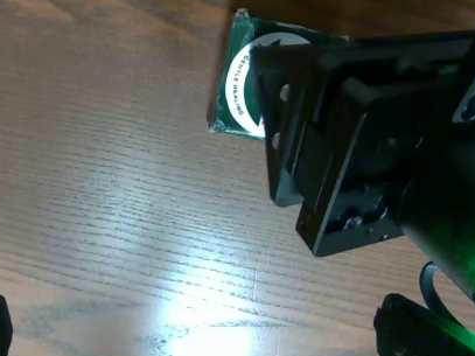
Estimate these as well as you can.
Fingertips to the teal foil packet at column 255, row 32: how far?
Around 15.2cm to the teal foil packet at column 255, row 32.

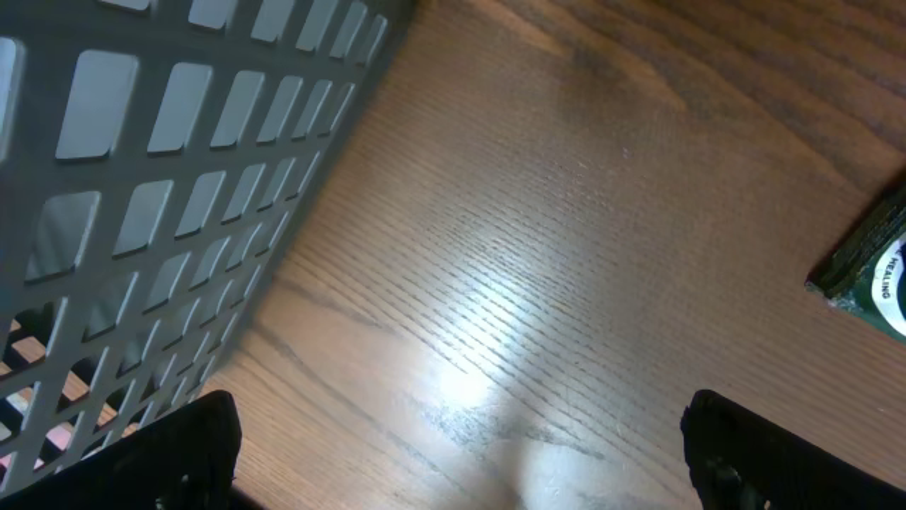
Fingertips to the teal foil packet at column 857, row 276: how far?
Around 18.7cm to the teal foil packet at column 857, row 276.

